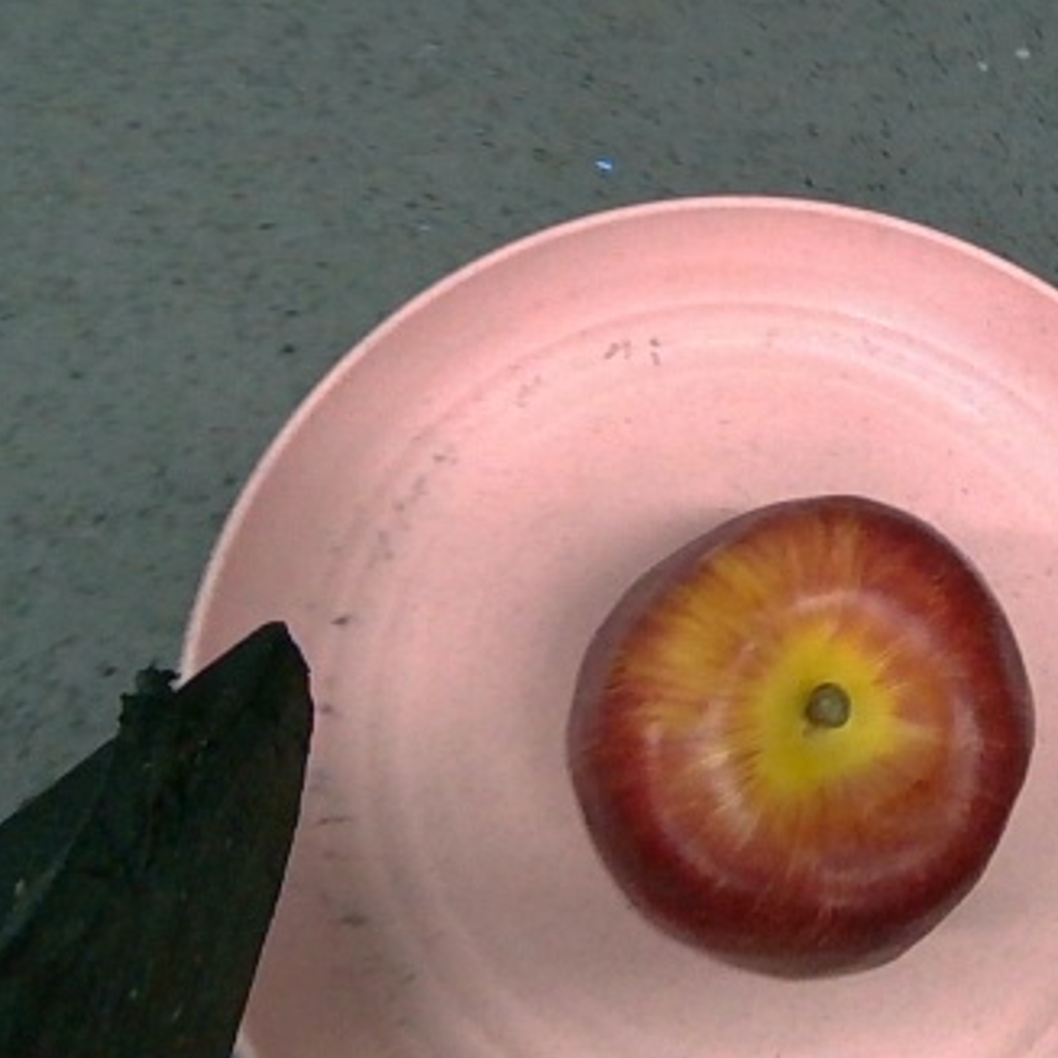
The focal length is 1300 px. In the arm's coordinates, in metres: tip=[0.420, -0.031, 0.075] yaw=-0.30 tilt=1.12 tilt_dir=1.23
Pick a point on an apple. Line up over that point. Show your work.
Apple: at (797, 739)
Spot straight below the gripper: (678, 1037)
Error right in the picture ≈ 0.012 m
Error up in the picture ≈ 0.031 m
Picture right, in the arm's axes = (cos(yaw), sin(yaw)) = (cos(-0.30), sin(-0.30)) = (0.955, -0.296)
Picture up, in the arm's axes = (-sin(yaw), cos(yaw)) = (0.296, 0.955)
Move = error right · picture right + error up · picture up = 0.012 · (0.955, -0.296) + 0.031 · (0.296, 0.955) = (0.021, 0.026) m
Goal = tip + move = (0.420, -0.031) + (0.021, 0.026) = (0.441, -0.005) m
Length of the move = √(0.021² + 0.026²) = 0.033 m
Lined up already (within 0.02 m)? 0.033 ≥ 0.02, so no
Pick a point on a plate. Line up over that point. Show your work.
Plate: at (473, 1024)
Spot straight below the gripper: (678, 1037)
Error right in the picture ≈ -0.038 m
Error up in the picture ≈ 0.001 m
Picture right, in the arm's axes = (cos(yaw), sin(yaw)) = (cos(-0.30), sin(-0.30)) = (0.955, -0.296)
Picture up, in the arm's axes = (-sin(yaw), cos(yaw)) = (0.296, 0.955)
Move = error right · picture right + error up · picture up = -0.038 · (0.955, -0.296) + 0.001 · (0.296, 0.955) = (-0.036, 0.012) m
Goal = tip + move = (0.420, -0.031) + (-0.036, 0.012) = (0.384, -0.019) m
Length of the move = √((-0.036)² + 0.012²) = 0.038 m
Lined up already (within 0.02 m)? 0.038 ≥ 0.02, so no
